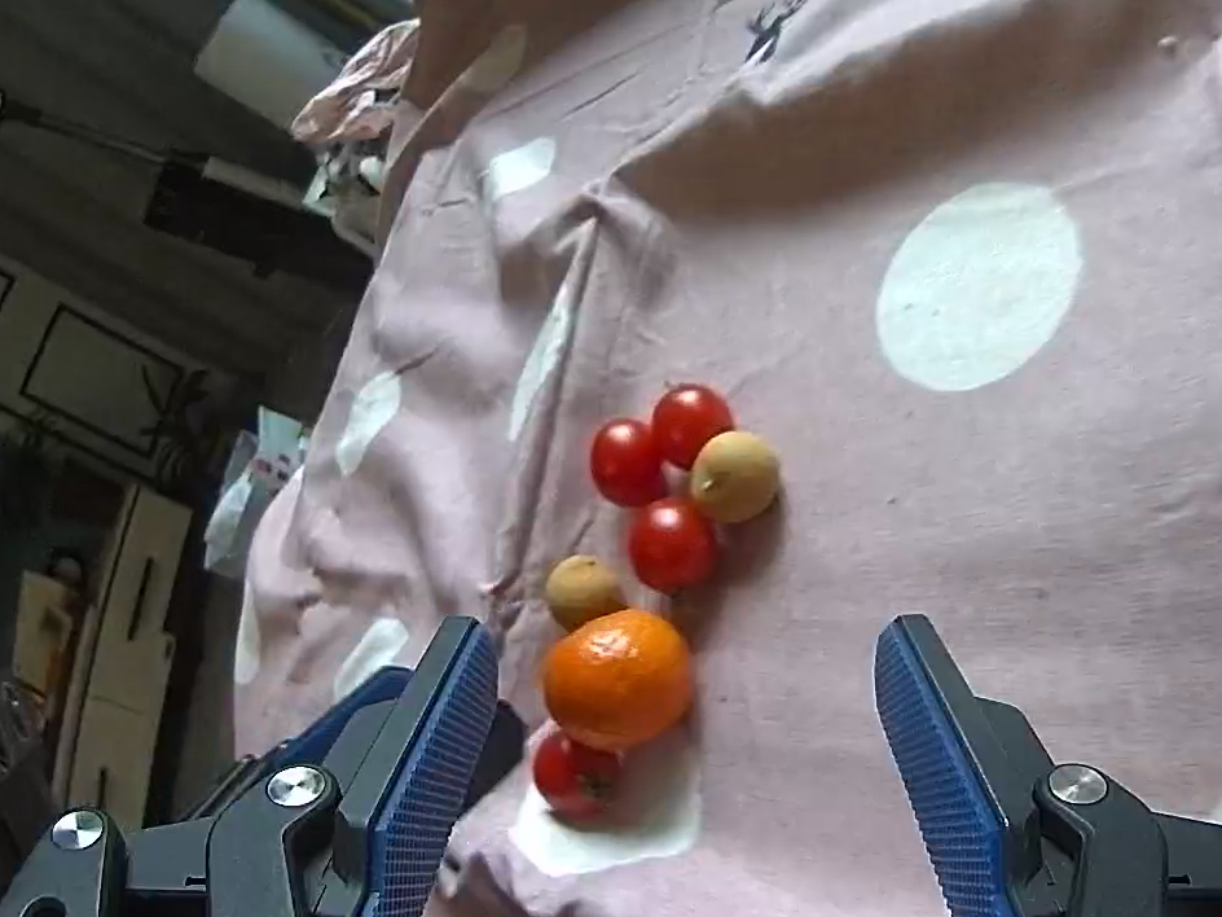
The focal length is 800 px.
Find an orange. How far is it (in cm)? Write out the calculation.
Position in the image: (619, 679)
Endpoints: (589, 621), (648, 738)
Span in the image = sqrt((648 - 589)**2 + (738 - 621)**2) = 131 px
True span ~ 3.6 cm
Depth = focal length * true span / span in the image = 800 * 3.6 / 131 = 22.0 cm
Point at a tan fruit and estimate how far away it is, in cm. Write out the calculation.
Position in the image: (734, 479)
Endpoints: (701, 511), (768, 444)
Span in the image = sqrt((768 - 701)**2 + (511 - 444)**2) = 95 px
True span ~ 2.7 cm
Depth = focal length * true span / span in the image = 800 * 2.7 / 95 = 22.7 cm
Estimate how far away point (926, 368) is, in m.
0.220
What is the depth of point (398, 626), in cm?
35.2
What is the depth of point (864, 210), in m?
0.262
